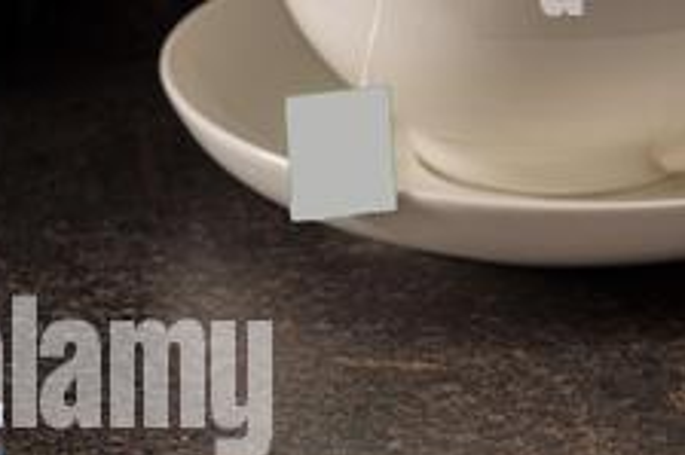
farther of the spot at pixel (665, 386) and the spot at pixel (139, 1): the spot at pixel (139, 1)
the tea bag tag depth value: 76 cm
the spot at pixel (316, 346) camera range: 78 cm
